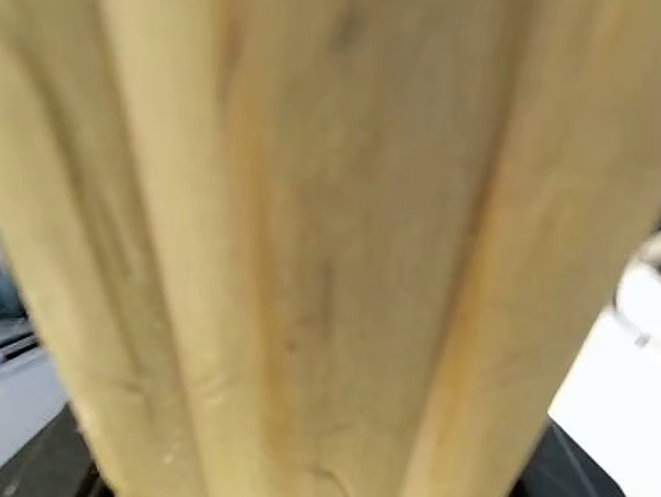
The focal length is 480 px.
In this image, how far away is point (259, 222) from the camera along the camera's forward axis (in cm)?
3.8

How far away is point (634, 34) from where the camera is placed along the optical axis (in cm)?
3.5

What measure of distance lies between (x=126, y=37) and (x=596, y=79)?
3.2cm

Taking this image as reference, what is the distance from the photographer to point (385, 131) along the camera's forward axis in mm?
36

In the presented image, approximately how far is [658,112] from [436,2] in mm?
18

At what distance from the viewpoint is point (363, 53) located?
0.112 ft

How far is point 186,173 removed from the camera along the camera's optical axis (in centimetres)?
3.7

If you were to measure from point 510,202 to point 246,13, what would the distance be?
0.023 metres

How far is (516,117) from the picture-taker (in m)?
0.036

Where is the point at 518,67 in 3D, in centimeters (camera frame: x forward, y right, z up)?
(3.5, 1.3, 1.2)

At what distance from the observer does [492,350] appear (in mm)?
44

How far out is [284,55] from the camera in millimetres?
34

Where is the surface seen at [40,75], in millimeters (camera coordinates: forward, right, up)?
(35, -20, 12)

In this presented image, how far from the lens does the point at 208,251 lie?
3.9 centimetres

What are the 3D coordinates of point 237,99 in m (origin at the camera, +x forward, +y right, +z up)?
(0.035, -0.007, 0.010)

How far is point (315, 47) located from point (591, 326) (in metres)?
0.034
